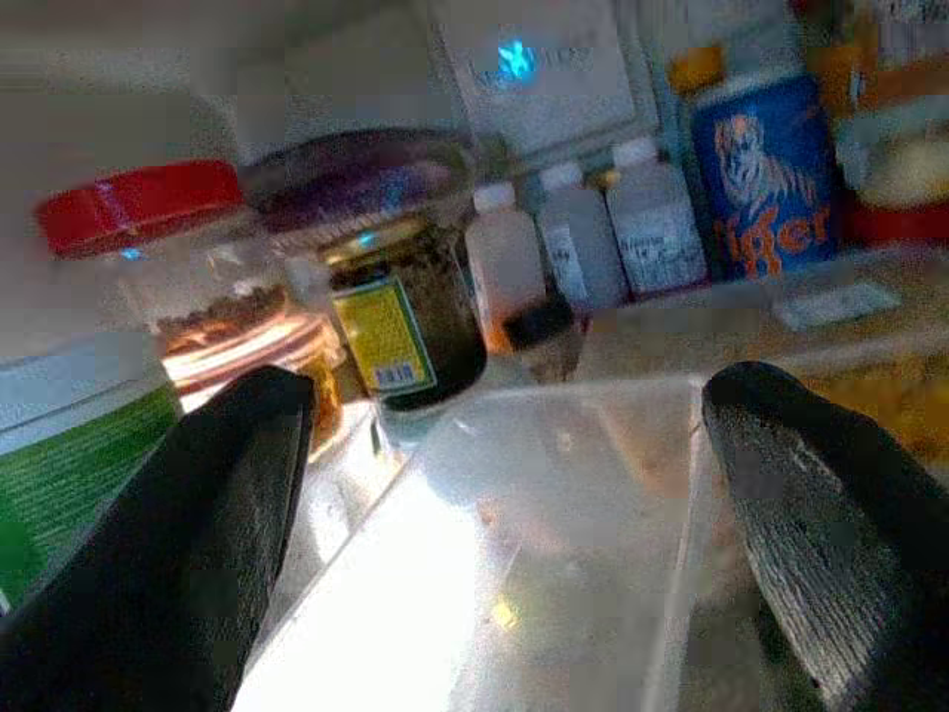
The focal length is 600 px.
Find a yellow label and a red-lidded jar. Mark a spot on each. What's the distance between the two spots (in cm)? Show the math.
Yellow label: pixel (399, 321), depth ≈ 27.1 cm
Red-lidded jar: pixel (150, 251), depth ≈ 27.4 cm
Difference across the image ≈ 11.9 cm
Depth difference = 27.4 - 27.1 = 0.3 cm
Straight-line distance = √(difference across the image² + depth difference²) = √(11.9² + 0.3²) = 11.9 cm
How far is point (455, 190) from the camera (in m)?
0.322
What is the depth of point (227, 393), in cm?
8.2
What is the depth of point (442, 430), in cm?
26.2
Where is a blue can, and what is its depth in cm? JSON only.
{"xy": [756, 150], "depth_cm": 29.7}
